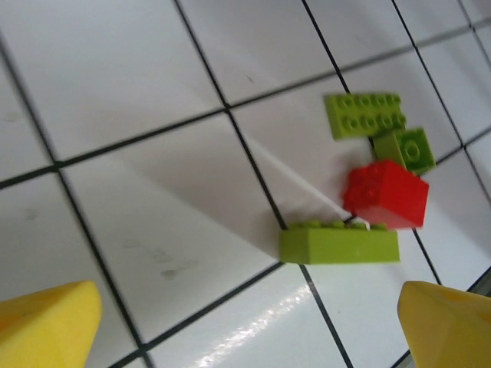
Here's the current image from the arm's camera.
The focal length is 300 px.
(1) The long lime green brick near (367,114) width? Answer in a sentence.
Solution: The width of the long lime green brick near (367,114) is 3.0 centimetres.
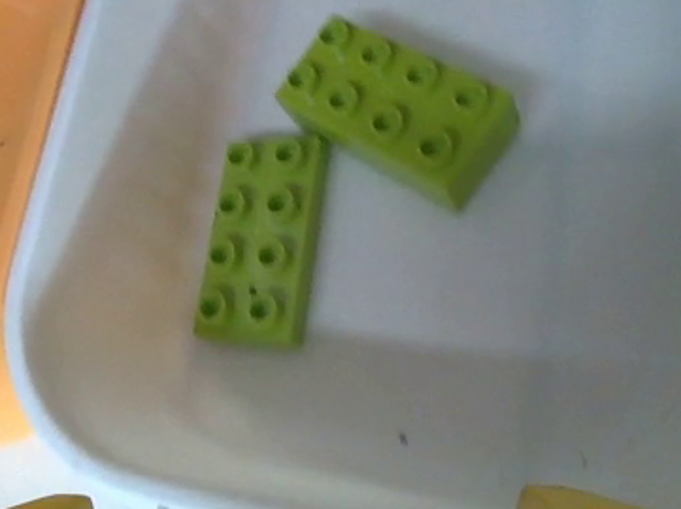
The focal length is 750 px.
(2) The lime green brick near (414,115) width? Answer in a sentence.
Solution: The width of the lime green brick near (414,115) is 3.2 centimetres.
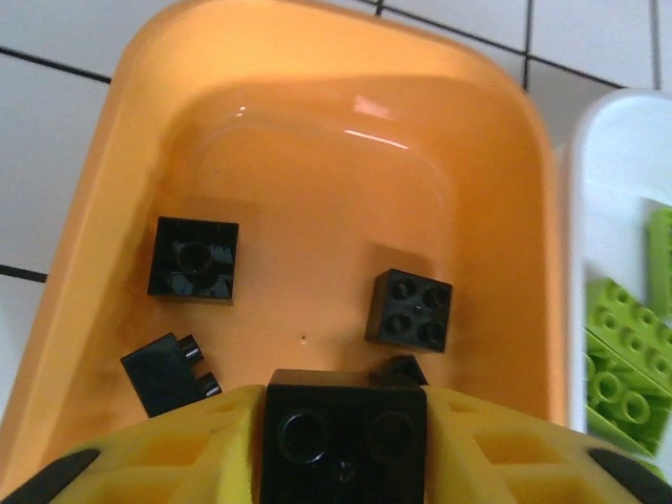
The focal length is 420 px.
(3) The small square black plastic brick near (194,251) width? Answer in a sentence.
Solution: The width of the small square black plastic brick near (194,251) is 3.1 centimetres.
